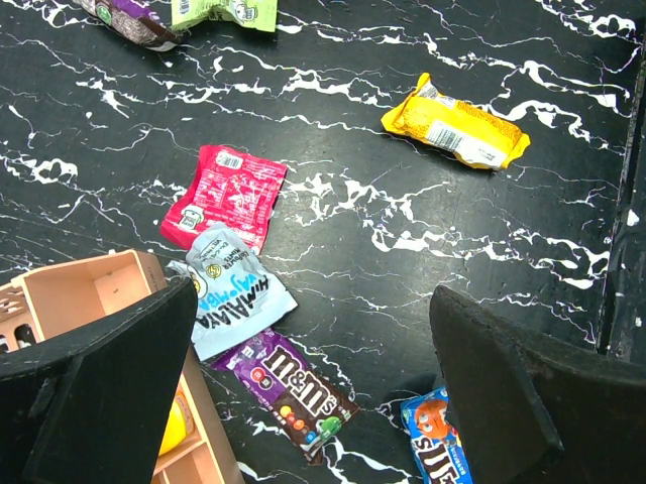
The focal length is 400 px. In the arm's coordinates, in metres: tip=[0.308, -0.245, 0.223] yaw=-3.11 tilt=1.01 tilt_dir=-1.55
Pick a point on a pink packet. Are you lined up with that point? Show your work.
Pink packet: at (234, 189)
Where the gripper would land if lowered straight down: (310, 297)
Offset right in the image ≈ -0.069 m
Offset up in the image ≈ 0.096 m
Image right, in the arm's axes = (cos(yaw), sin(yaw)) = (cos(-3.11), sin(-3.11)) = (-1.000, -0.032)
Image up, in the arm's axes = (-sin(yaw), cos(yaw)) = (0.032, -1.000)
Move = offset right × image right + offset up × image up = -0.069 × (-1.000, -0.032) + 0.096 × (0.032, -1.000) = (0.072, -0.094) m
New position = tip + move = (0.308, -0.245) + (0.072, -0.094) = (0.380, -0.339) m
Distance to move = √(0.072² + (-0.094)²) = 0.118 m
Lined up (within 0.02 m)? 0.118 ≥ 0.02, so no
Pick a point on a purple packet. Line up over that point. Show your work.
Purple packet: at (310, 408)
Where the gripper would land if lowered straight down: (310, 297)
Offset right in the image ≈ 0.001 m
Offset up in the image ≈ -0.091 m
Image right, in the arm's axes = (cos(yaw), sin(yaw)) = (cos(-3.11), sin(-3.11)) = (-1.000, -0.032)
Image up, in the arm's axes = (-sin(yaw), cos(yaw)) = (0.032, -1.000)
Move = offset right × image right + offset up × image up = 0.001 × (-1.000, -0.032) + (-0.091) × (0.032, -1.000) = (-0.004, 0.091) m
New position = tip + move = (0.308, -0.245) + (-0.004, 0.091) = (0.304, -0.154) m
Distance to move = √((-0.004)² + 0.091²) = 0.091 m
Lined up before moving (within 0.02 m)? 0.091 ≥ 0.02, so no
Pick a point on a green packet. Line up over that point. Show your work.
Green packet: at (254, 14)
Where the gripper would land if lowered straight down: (310, 297)
Offset right in the image ≈ -0.055 m
Offset up in the image ≈ 0.262 m
Image right, in the arm's axes = (cos(yaw), sin(yaw)) = (cos(-3.11), sin(-3.11)) = (-1.000, -0.032)
Image up, in the arm's axes = (-sin(yaw), cos(yaw)) = (0.032, -1.000)
Move = offset right × image right + offset up × image up = -0.055 × (-1.000, -0.032) + 0.262 × (0.032, -1.000) = (0.063, -0.260) m
New position = tip + move = (0.308, -0.245) + (0.063, -0.260) = (0.371, -0.505) m
Distance to move = √(0.063² + (-0.260)²) = 0.268 m
Lined up before moving (within 0.02 m)? 0.268 ≥ 0.02, so no
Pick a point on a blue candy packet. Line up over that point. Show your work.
Blue candy packet: at (436, 444)
Where the gripper would land if lowered straight down: (310, 297)
Offset right in the image ≈ 0.099 m
Offset up in the image ≈ -0.112 m
Image right, in the arm's axes = (cos(yaw), sin(yaw)) = (cos(-3.11), sin(-3.11)) = (-1.000, -0.032)
Image up, in the arm's axes = (-sin(yaw), cos(yaw)) = (0.032, -1.000)
Move = offset right × image right + offset up × image up = 0.099 × (-1.000, -0.032) + (-0.112) × (0.032, -1.000) = (-0.103, 0.109) m
New position = tip + move = (0.308, -0.245) + (-0.103, 0.109) = (0.205, -0.136) m
Distance to move = √((-0.103)² + 0.109²) = 0.150 m
Lined up before moving (within 0.02 m)? 0.150 ≥ 0.02, so no
